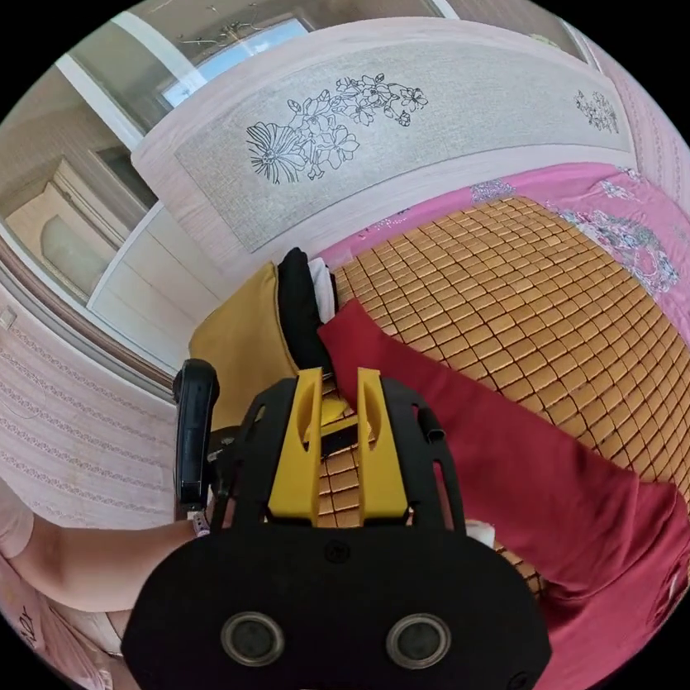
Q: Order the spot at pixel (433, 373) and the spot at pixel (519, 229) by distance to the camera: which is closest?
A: the spot at pixel (433, 373)
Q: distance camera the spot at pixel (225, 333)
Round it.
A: 31 centimetres
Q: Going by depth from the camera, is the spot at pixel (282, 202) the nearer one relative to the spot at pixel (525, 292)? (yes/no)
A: no
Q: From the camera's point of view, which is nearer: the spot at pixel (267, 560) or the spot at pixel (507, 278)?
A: the spot at pixel (267, 560)
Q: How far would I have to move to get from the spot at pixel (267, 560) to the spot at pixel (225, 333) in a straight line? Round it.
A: 33 centimetres
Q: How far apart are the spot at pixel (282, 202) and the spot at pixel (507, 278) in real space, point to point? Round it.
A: 51 centimetres
